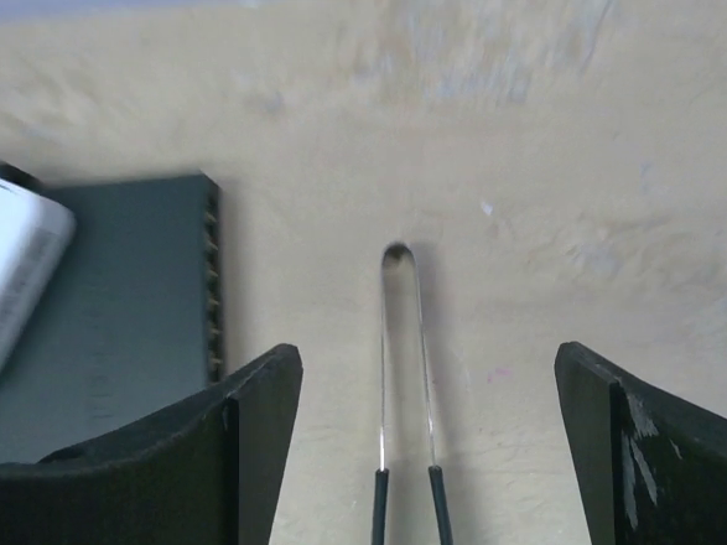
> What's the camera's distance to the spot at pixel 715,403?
The spot at pixel 715,403 appears at a camera distance of 25.1cm.
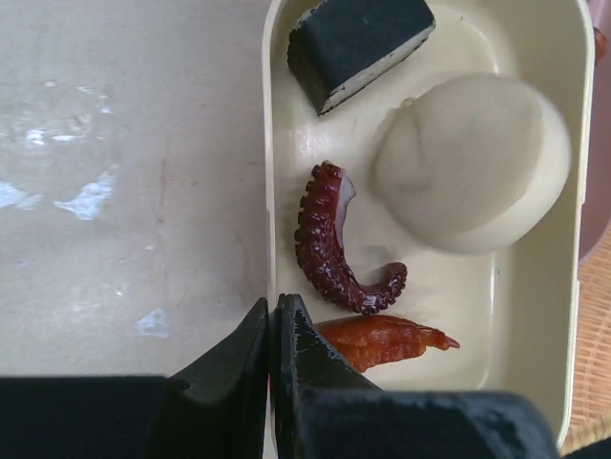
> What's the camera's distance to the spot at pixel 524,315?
The spot at pixel 524,315 appears at a camera distance of 16.3cm.
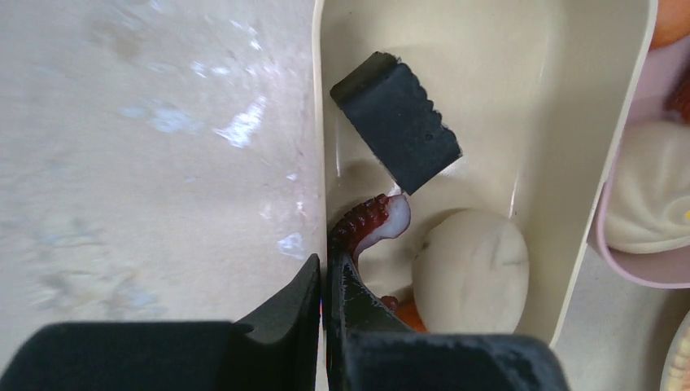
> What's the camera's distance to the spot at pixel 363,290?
The spot at pixel 363,290 appears at a camera distance of 10.1cm.
